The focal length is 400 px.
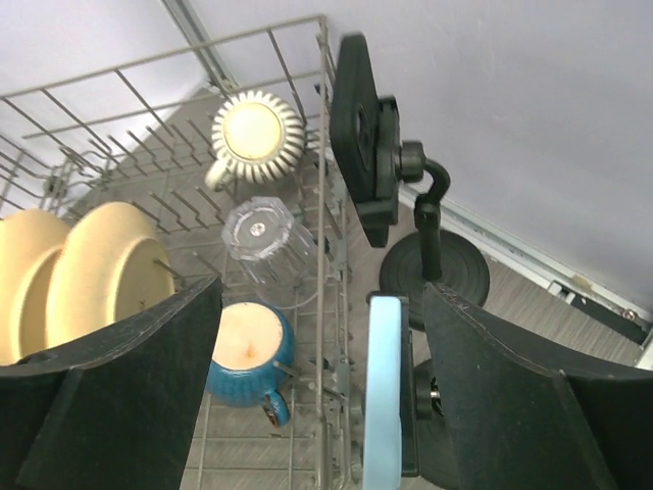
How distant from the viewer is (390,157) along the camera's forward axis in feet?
0.790

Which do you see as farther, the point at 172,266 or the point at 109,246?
the point at 172,266

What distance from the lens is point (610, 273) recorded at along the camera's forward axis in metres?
0.395

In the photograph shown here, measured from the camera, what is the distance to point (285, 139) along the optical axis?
0.414 m

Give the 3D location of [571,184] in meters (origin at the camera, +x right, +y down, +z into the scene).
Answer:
(0.211, -0.052, 0.343)

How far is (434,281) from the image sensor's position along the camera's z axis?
0.408 m

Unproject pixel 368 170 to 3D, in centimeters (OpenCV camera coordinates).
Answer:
(2.3, -4.1, 22.6)

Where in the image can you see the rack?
(324, 235)

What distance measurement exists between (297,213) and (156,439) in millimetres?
366

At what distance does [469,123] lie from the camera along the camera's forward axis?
0.374m

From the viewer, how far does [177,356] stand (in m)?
0.108

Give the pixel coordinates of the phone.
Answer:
(385, 388)

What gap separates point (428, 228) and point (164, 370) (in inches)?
9.59

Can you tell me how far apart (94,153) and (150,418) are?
651 mm

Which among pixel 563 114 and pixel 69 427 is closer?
pixel 69 427

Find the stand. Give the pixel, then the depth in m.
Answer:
(359,133), 0.204 m

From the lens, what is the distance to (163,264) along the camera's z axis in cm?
38.6

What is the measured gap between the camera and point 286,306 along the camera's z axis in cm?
41.2

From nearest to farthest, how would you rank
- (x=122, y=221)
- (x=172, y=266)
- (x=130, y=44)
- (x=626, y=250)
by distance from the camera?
(x=122, y=221), (x=626, y=250), (x=172, y=266), (x=130, y=44)

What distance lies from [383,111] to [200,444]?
365 millimetres
